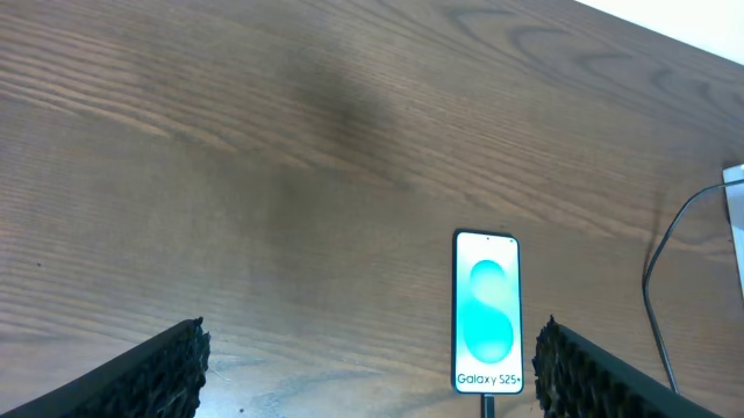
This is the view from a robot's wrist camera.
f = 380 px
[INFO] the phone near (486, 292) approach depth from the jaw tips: 23.9 cm
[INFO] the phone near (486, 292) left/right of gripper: right
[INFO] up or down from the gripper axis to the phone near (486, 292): down
